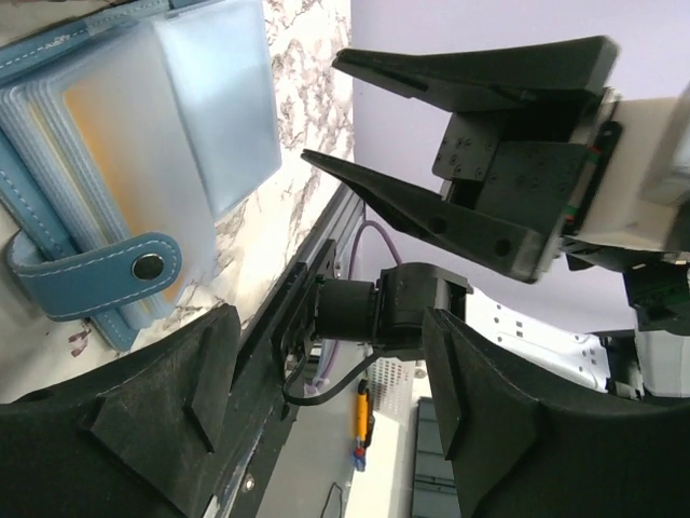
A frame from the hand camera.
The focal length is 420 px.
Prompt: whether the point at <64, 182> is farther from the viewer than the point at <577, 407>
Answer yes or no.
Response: Yes

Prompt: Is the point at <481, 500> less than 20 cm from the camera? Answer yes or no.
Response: Yes

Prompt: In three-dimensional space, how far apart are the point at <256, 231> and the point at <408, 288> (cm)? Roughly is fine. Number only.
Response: 16

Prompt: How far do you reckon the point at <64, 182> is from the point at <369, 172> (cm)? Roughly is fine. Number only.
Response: 13

